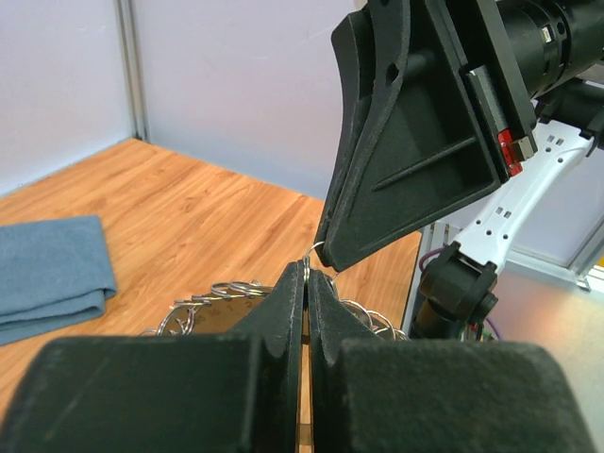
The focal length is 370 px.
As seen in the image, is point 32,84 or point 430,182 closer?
point 430,182

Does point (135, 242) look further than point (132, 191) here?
No

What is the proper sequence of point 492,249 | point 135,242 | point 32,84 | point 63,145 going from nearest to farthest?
point 492,249
point 135,242
point 32,84
point 63,145

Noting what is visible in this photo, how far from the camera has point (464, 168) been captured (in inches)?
6.29

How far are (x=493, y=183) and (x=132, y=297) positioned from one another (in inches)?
19.38

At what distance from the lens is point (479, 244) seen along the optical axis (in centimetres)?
43.8

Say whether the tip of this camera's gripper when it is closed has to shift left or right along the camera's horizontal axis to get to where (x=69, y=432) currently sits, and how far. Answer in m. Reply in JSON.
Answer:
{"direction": "left", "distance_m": 0.019}

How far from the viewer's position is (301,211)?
73.8cm

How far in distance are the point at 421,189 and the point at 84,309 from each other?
46.6 centimetres

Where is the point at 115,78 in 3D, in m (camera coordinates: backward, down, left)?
(-0.814, -0.337, 0.429)

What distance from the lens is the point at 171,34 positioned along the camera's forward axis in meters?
0.770

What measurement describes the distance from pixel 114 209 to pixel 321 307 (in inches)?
26.05

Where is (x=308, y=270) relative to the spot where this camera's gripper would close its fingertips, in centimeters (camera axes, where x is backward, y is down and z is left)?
(1.3, -0.4, -0.1)

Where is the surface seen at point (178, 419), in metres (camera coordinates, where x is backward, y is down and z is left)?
(-0.030, 0.016, 0.011)

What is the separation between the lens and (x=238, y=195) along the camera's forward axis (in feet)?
2.458

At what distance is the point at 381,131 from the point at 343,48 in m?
0.059

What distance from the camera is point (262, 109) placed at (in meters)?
0.785

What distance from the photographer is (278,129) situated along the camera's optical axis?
31.41 inches

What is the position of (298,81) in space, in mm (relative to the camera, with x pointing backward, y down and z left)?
(-727, -293, 18)

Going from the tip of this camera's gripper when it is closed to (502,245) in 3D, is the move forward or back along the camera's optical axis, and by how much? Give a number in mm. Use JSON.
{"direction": "forward", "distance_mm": 279}

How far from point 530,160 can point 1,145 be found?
82.6 centimetres

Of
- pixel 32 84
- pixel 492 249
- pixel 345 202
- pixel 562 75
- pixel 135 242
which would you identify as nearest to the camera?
pixel 345 202

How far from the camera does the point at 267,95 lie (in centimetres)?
76.6

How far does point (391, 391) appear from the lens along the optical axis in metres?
0.032

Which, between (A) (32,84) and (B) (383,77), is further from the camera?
(A) (32,84)

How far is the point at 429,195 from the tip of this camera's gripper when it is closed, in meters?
0.064

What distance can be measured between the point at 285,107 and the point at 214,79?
17.0 cm
